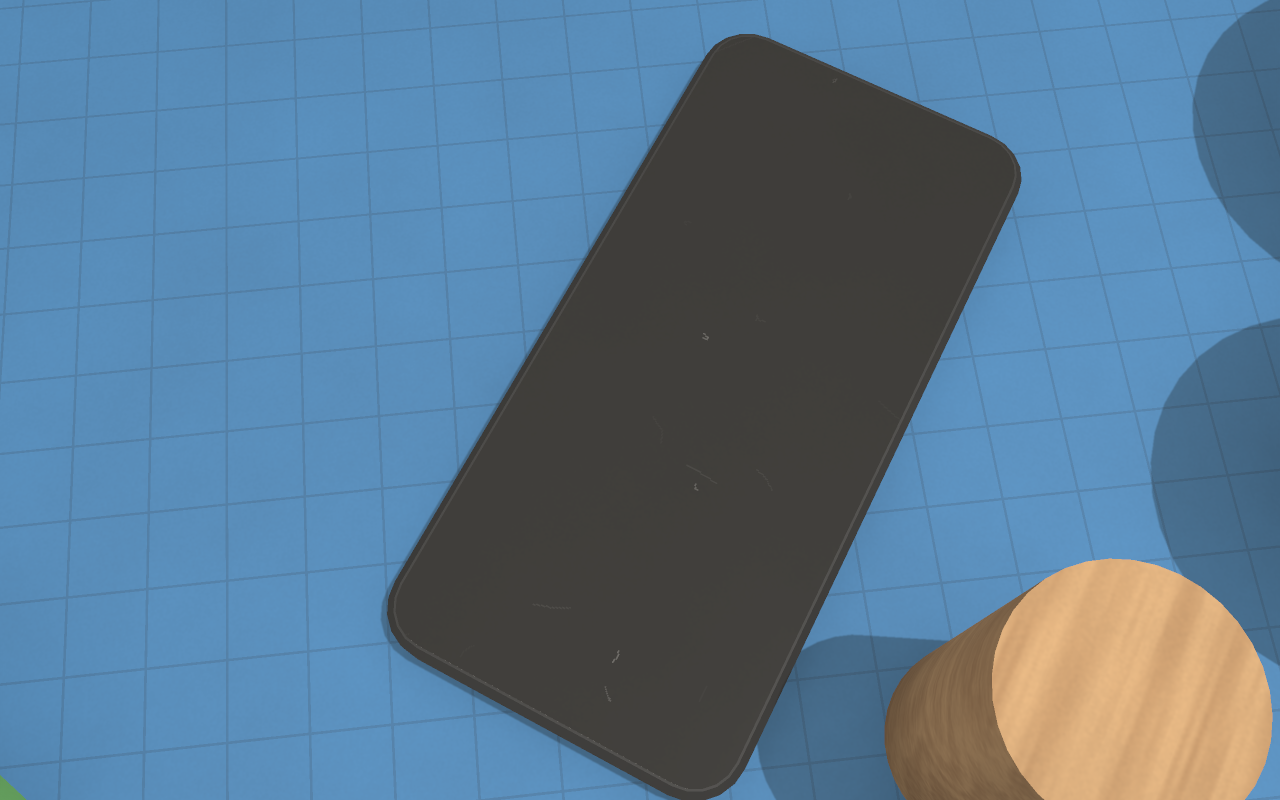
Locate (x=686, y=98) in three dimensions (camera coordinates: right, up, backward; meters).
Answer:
(0.010, 0.068, -0.286)

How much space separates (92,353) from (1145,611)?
21.5cm

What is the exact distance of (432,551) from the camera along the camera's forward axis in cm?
25.1

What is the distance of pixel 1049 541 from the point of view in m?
0.261

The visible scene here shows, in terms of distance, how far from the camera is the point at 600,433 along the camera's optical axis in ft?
0.850

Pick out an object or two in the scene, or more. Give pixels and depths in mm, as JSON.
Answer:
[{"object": "cylinder", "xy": [1087, 697], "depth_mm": 174}]

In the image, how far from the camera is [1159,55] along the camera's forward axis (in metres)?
0.300

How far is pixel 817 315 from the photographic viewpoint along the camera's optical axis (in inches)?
10.56

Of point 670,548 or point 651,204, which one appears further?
point 651,204

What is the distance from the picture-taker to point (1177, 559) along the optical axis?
0.260 m

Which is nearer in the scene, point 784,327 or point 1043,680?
point 1043,680

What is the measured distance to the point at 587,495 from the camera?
25.5 centimetres

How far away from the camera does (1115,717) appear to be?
6.80 inches

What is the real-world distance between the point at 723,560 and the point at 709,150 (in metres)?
0.092

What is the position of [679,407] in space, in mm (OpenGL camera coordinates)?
(8, -2, -261)

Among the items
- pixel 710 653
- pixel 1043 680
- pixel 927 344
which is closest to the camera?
pixel 1043 680

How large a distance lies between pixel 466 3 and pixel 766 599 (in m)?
0.159

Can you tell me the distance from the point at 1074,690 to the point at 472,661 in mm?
116
